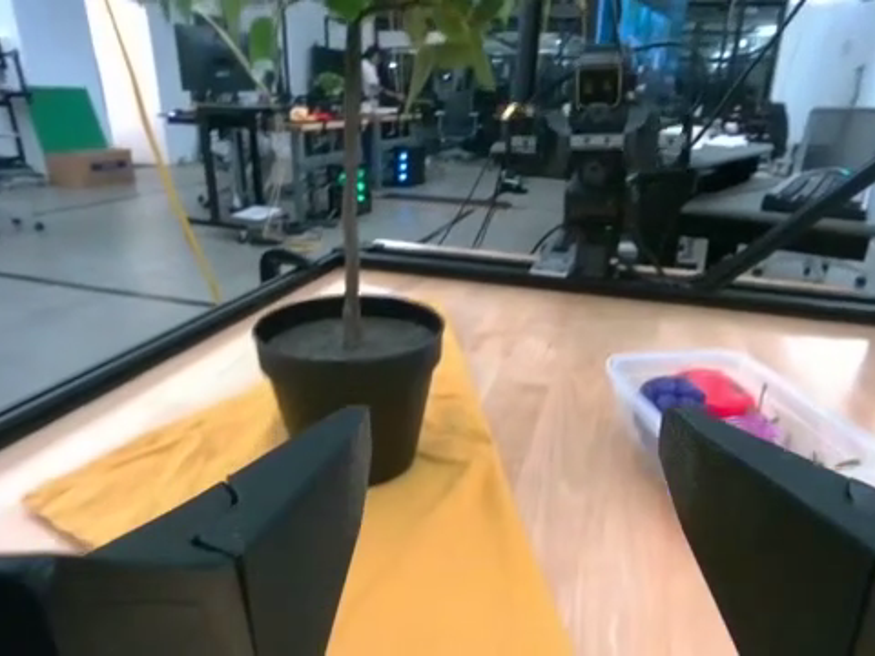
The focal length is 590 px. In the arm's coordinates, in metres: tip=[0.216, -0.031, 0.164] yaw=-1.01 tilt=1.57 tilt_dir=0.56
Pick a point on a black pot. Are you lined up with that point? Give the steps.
Black pot: pixel (327, 379)
Going straight down, the gripper lands: below the image
Error right in the image ≈ -0.086 m
Error up in the image ≈ 0.203 m
Image right, in the arm's axes = (cos(yaw), sin(yaw)) = (cos(-1.01), sin(-1.01)) = (0.532, -0.847)
Image up, in the arm's axes = (-sin(yaw), cos(yaw)) = (0.847, 0.532)
Move = error right * image right + error up * image up = -0.086 * (0.532, -0.847) + 0.203 * (0.847, 0.532) = (0.126, 0.181) m
Target = tip + move = (0.216, -0.031) + (0.126, 0.181) = (0.342, 0.150) m
Distance to move = sqrt(0.126^2 + 0.181^2) = 0.221 m
Lined up (within 0.02 m)? 0.221 >= 0.02, so no
